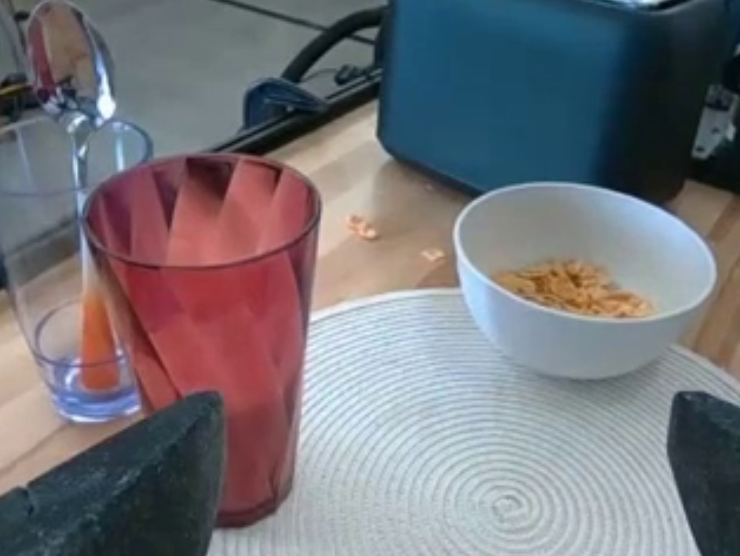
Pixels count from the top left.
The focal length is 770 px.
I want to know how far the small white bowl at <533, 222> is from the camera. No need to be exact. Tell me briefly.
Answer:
499 mm, roughly.
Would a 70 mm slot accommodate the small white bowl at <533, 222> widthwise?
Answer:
No
